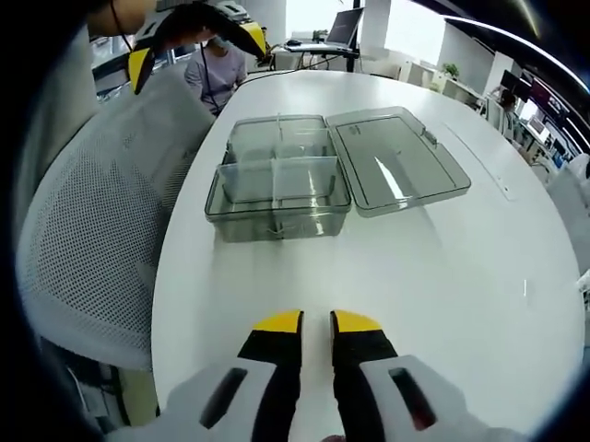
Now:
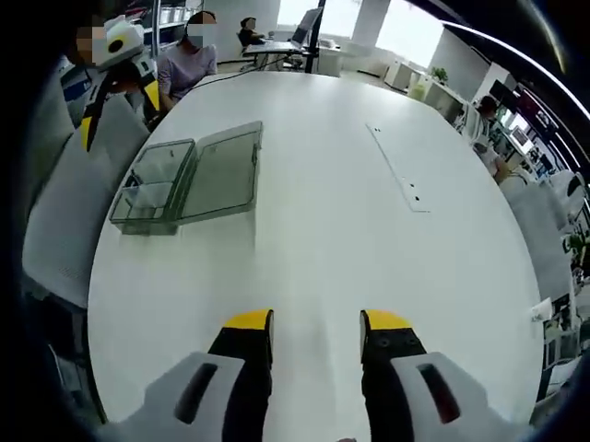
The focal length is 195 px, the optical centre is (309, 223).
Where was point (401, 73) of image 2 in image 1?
[413, 72]
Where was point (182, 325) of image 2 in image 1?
hidden
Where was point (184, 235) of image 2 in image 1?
[350, 233]
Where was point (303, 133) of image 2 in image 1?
hidden
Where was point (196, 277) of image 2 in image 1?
[393, 288]
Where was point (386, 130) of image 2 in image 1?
[456, 127]
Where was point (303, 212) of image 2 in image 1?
[455, 200]
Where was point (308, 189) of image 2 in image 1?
hidden
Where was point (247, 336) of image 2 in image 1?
on the gripper
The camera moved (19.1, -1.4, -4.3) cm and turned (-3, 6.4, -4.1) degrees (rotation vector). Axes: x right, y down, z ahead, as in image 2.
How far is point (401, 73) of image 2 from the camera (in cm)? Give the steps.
In image 1: (413, 72)
Lens distortion: too large to triangulate
Estimated depth ~ 294.0 cm
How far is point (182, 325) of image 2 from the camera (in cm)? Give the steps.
In image 1: hidden, so can't triangulate
Estimated depth ~ 16.9 cm
